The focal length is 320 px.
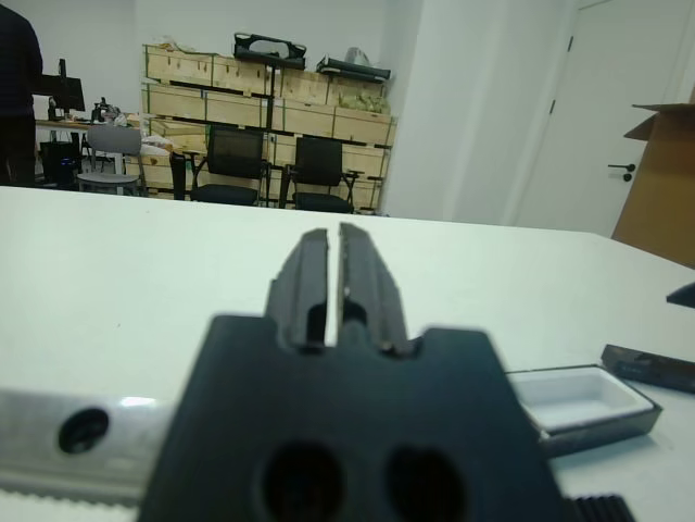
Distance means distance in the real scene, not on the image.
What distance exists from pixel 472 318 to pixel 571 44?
351.3 cm

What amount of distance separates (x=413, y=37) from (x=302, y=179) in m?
1.544

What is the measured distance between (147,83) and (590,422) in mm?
3693

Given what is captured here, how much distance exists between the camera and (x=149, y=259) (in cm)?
36.4

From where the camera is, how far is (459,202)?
3.232 metres

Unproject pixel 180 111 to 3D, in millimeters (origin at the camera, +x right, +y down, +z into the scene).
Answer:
(-1411, -1418, 2988)

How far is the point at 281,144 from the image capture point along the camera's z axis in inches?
118.46

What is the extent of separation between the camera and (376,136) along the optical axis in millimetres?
3223

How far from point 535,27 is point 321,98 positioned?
6.358 feet

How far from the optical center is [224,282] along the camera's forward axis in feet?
1.108

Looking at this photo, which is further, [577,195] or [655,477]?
[577,195]

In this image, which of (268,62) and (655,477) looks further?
(268,62)

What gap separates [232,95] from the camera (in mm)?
2985

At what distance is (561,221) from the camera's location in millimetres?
2635

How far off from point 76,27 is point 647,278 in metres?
4.532

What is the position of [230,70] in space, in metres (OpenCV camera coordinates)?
(-0.928, -1.775, 2.939)

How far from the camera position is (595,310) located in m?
0.413

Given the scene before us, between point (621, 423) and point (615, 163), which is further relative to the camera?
point (615, 163)

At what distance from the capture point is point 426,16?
267.0cm

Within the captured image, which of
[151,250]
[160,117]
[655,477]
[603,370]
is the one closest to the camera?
[655,477]

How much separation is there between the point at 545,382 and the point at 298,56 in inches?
136.15

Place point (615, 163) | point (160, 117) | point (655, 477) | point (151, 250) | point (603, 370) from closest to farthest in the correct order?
1. point (655, 477)
2. point (603, 370)
3. point (151, 250)
4. point (615, 163)
5. point (160, 117)

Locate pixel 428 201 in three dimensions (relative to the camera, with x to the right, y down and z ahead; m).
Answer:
(0.979, -0.620, 3.236)
